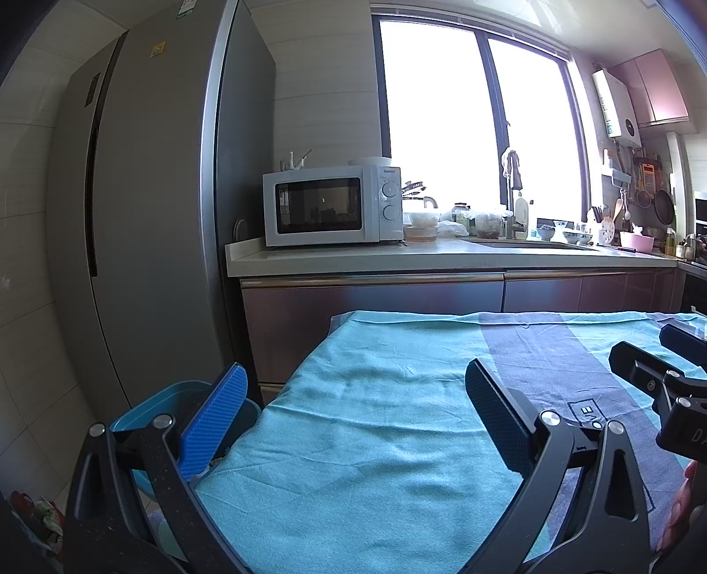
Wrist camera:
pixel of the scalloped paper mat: no scalloped paper mat visible
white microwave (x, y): 332,205
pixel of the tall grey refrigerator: 155,221
